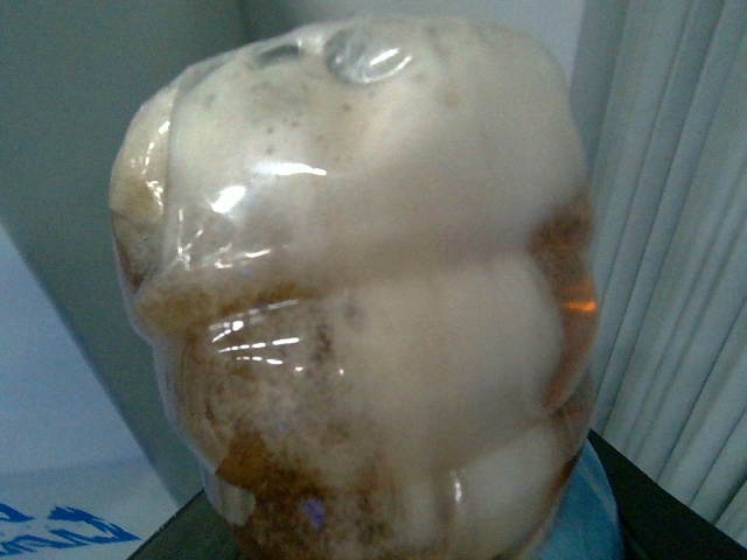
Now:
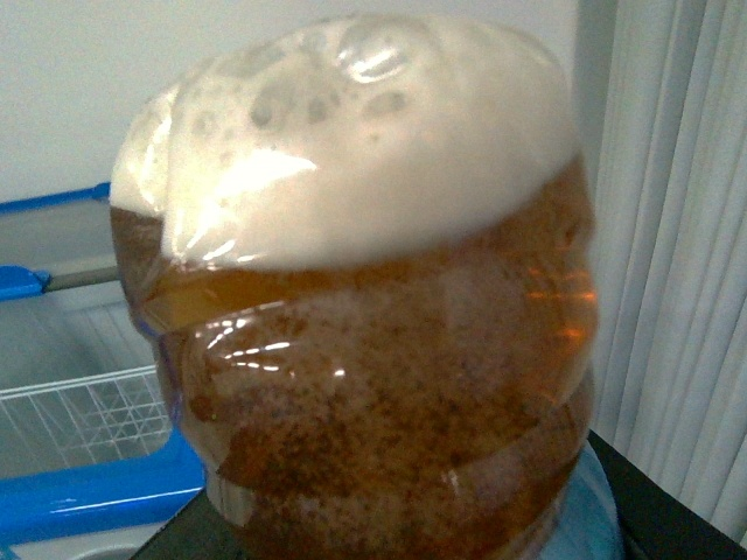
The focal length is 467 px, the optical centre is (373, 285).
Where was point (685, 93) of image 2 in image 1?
[685, 90]
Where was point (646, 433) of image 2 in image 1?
[614, 426]
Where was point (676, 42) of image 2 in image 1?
[681, 34]
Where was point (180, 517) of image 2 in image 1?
on the gripper
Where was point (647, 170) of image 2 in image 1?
[638, 167]
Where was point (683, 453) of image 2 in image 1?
[649, 449]
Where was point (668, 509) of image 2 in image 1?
on the gripper
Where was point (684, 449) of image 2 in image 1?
[651, 445]
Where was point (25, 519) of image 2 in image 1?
out of view
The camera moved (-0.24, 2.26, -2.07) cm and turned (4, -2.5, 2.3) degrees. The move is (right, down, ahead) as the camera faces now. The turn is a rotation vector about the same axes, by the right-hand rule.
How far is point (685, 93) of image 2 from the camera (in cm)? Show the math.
In image 1: (685, 90)
Lens distortion: small
With the camera's turn undone = (685, 90) rotated by (-4, 2.5, -2.3) degrees = (699, 109)
Parallax in y = 109 − 93 = 16 px
Pixels from centre = 109 − 285 = -176 px
Depth = (focal length × move down − pixels from centre × move ahead) ÷ parallax = (467 × 2.26 − (-176) × (-2.07)) ÷ 16 = (1055.42 − 364.32) ÷ 16 = 691.1 ÷ 16 = 43.2 cm
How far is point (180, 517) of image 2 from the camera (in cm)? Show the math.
In image 1: it moves with the camera, so can't triangulate
Depth ≈ 6.1 cm
